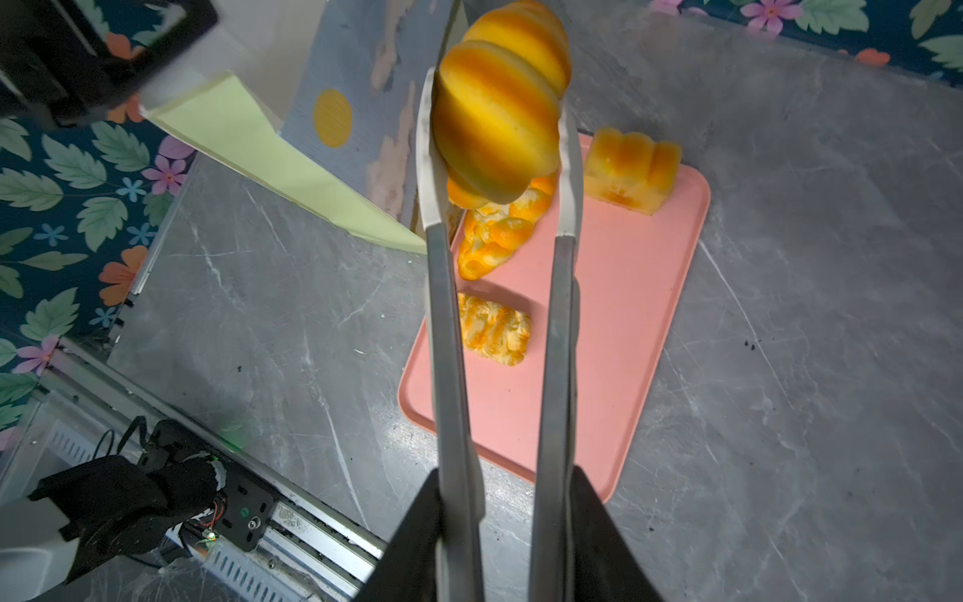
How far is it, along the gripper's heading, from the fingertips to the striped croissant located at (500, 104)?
0.068 metres
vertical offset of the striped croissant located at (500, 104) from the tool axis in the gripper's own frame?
0.089 metres up
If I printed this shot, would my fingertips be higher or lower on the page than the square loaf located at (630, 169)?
lower
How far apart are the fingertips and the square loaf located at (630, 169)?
0.324 metres
